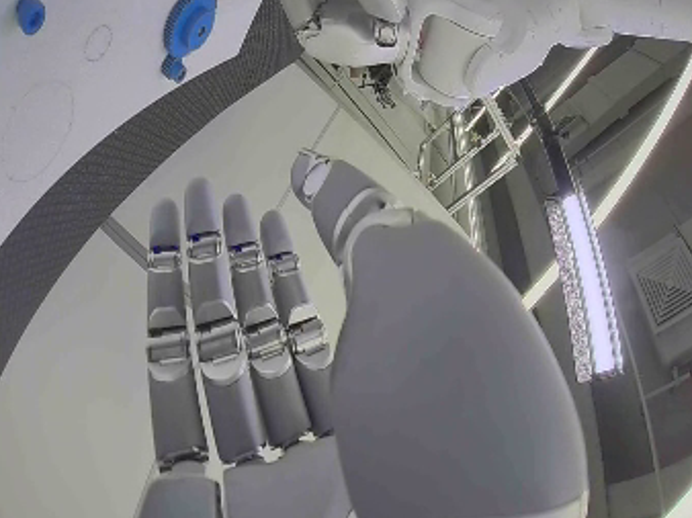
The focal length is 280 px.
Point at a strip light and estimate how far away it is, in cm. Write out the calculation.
Pixel: (582, 289)
Opposite edges: (569, 195), (601, 374)
Size in the image = sqrt((601 - 569)^2 + (374 - 195)^2) = 182 px
Real size: about 36.3 cm
Depth = focal length * real size / size in the image = 280 * 36.3 / 182 = 55.8 cm
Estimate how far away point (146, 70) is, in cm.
19.3
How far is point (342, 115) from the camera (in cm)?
136.8
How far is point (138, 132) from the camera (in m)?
0.257
